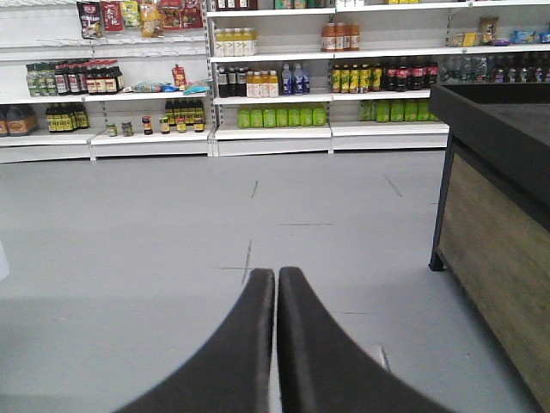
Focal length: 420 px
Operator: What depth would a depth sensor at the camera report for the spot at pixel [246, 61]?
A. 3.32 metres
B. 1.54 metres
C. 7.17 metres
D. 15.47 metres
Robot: A
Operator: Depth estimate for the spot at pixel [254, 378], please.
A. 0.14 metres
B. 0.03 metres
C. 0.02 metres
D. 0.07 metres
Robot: D
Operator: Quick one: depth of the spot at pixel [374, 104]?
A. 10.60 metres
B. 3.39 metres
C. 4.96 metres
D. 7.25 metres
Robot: B
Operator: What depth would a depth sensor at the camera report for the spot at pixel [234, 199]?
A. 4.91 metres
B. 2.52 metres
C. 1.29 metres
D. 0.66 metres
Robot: B
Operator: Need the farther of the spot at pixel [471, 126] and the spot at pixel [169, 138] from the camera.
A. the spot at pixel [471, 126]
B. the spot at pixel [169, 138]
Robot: B
